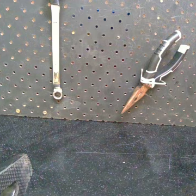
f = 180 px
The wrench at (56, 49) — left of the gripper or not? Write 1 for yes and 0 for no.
1
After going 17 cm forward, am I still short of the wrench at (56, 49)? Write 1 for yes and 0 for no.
1
